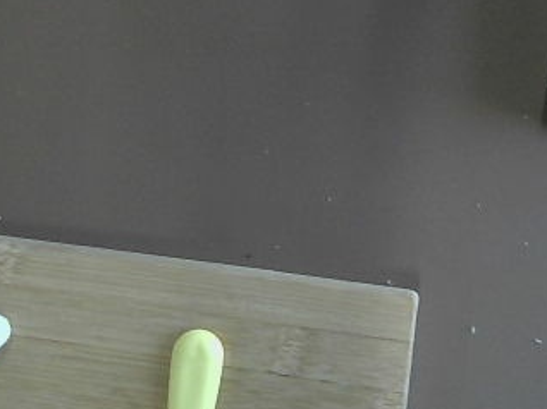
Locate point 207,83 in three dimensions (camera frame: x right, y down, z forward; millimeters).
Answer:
(-30, -56, 370)

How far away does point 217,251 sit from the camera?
0.373 meters

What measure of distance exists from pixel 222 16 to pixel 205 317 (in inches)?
5.37

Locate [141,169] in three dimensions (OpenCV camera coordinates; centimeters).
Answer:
(-6.0, -1.7, 37.8)

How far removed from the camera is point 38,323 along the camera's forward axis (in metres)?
0.373

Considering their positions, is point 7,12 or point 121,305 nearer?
point 121,305

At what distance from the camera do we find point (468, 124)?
1.135ft

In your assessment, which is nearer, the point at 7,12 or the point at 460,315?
the point at 460,315

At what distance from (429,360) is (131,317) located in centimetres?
13.4

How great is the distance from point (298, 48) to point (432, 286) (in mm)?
123

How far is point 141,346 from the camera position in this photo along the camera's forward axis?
0.363m

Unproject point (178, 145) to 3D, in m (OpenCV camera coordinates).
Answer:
(-0.044, -0.028, 0.374)

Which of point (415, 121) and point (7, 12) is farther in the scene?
point (7, 12)

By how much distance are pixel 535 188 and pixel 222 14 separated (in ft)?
0.533

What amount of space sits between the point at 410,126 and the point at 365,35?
4.6 cm

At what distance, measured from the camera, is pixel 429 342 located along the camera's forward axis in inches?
13.95

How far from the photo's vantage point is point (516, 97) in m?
0.341

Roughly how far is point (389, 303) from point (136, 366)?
116 millimetres

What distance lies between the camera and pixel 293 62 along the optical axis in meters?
0.361

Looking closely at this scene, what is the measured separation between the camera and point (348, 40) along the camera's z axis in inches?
14.00

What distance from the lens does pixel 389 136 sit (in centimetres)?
35.4
